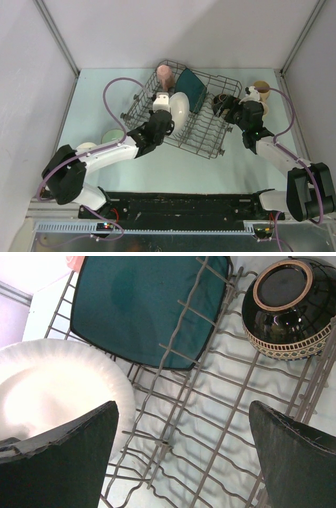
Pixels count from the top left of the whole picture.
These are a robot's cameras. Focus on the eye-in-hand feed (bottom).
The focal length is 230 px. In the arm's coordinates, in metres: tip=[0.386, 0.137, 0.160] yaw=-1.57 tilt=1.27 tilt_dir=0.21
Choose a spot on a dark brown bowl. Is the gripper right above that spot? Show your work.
Dark brown bowl: at (292, 300)
Spot straight below the gripper: (258, 427)
Offset right in the picture ≈ 0.066 m
Offset up in the picture ≈ 0.101 m
Picture right, in the arm's axes = (cos(yaw), sin(yaw)) = (cos(-1.57), sin(-1.57)) = (0.001, -1.000)
Picture up, in the arm's axes = (-sin(yaw), cos(yaw)) = (1.000, 0.001)
Move = offset right · picture right + offset up · picture up = 0.066 · (0.001, -1.000) + 0.101 · (1.000, 0.001) = (0.101, -0.066) m
Goal = tip + move = (0.386, 0.137) + (0.101, -0.066) = (0.487, 0.071) m
Length of the move = √(0.101² + (-0.066)²) = 0.121 m
Lined up (within 0.02 m)? 0.121 ≥ 0.02, so no
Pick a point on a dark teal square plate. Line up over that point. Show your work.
Dark teal square plate: at (141, 302)
Spot straight below the gripper: (258, 427)
Offset right in the picture ≈ -0.104 m
Offset up in the picture ≈ 0.159 m
Picture right, in the arm's axes = (cos(yaw), sin(yaw)) = (cos(-1.57), sin(-1.57)) = (0.001, -1.000)
Picture up, in the arm's axes = (-sin(yaw), cos(yaw)) = (1.000, 0.001)
Move = offset right · picture right + offset up · picture up = -0.104 · (0.001, -1.000) + 0.159 · (1.000, 0.001) = (0.159, 0.104) m
Goal = tip + move = (0.386, 0.137) + (0.159, 0.104) = (0.545, 0.241) m
Length of the move = √(0.159² + 0.104²) = 0.190 m
Already lined up (within 0.02 m)? 0.190 ≥ 0.02, so no
